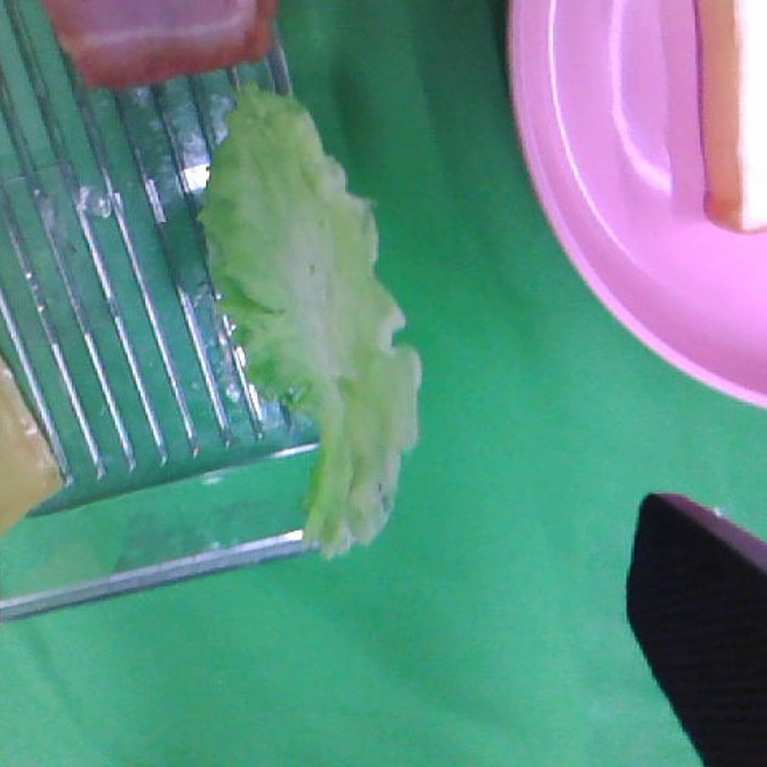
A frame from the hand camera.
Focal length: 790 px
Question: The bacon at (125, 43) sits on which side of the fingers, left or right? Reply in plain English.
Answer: Left, judging by the image.

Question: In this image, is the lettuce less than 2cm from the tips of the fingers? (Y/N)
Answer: N

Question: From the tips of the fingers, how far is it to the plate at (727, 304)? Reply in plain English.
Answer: 16.9cm, roughly.

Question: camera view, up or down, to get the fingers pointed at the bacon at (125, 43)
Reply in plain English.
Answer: In the picture, up.

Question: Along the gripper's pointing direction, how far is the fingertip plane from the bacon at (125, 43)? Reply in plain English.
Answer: 13.3cm ahead.

